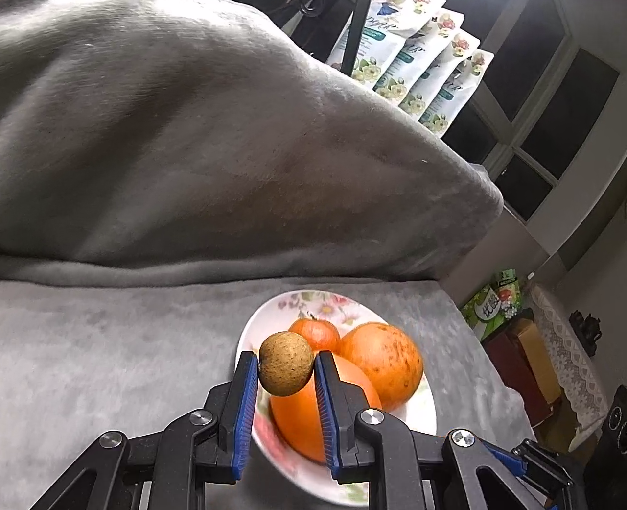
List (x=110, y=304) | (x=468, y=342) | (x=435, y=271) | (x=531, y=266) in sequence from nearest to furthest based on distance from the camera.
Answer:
(x=110, y=304), (x=468, y=342), (x=435, y=271), (x=531, y=266)

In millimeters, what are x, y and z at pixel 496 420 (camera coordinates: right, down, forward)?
(243, 203, 292)

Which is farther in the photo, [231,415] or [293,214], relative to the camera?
[293,214]

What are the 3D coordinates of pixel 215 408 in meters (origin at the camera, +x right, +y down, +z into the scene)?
(-0.029, 0.046, 0.079)

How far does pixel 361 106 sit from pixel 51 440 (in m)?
0.298

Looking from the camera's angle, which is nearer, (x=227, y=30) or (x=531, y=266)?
(x=227, y=30)

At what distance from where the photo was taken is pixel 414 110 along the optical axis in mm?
451

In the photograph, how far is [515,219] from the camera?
21.03 inches

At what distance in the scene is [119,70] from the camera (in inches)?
4.30

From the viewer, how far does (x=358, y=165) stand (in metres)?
0.241

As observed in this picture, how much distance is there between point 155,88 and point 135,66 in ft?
0.062

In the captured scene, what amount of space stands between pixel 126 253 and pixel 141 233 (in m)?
0.024

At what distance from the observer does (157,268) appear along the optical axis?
0.222 m

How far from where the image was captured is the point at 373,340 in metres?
0.211

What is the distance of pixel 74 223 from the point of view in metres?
0.162

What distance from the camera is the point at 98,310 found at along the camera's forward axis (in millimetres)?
169

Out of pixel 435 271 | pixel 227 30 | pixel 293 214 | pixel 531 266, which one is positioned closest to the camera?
pixel 227 30

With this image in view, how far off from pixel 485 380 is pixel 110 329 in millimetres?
446

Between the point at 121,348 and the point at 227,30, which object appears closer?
the point at 227,30

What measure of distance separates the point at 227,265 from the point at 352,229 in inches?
5.13

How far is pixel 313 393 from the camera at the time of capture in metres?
0.151

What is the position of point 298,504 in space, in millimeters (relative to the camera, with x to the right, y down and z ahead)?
(-5, 156, 141)

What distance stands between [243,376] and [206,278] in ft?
0.551
